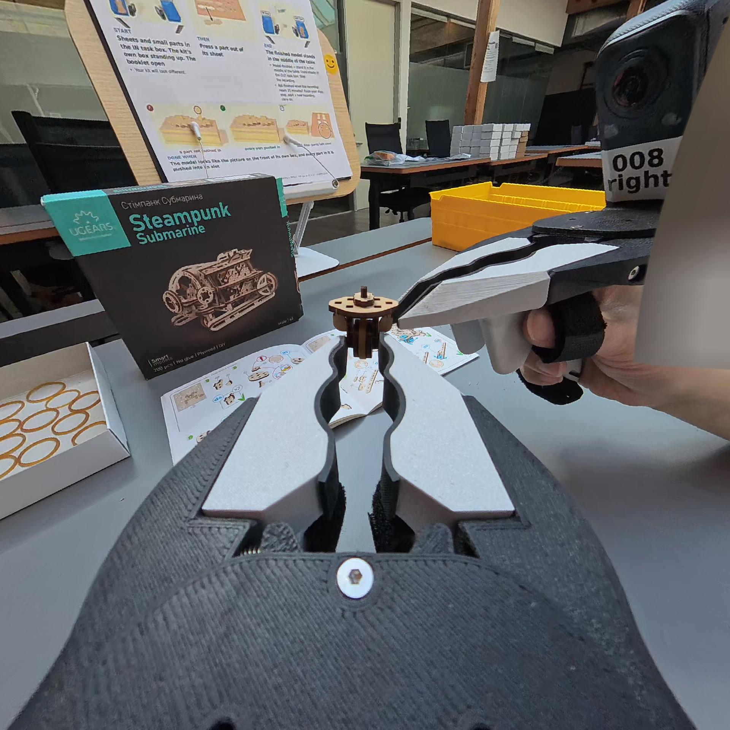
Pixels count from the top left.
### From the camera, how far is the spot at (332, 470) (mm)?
76 mm.

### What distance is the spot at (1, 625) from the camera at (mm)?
162 mm.

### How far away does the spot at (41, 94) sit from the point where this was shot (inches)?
103.4 in.

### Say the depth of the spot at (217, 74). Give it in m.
0.396 m.

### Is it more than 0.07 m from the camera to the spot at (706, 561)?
Yes.

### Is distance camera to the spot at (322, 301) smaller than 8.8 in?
No.

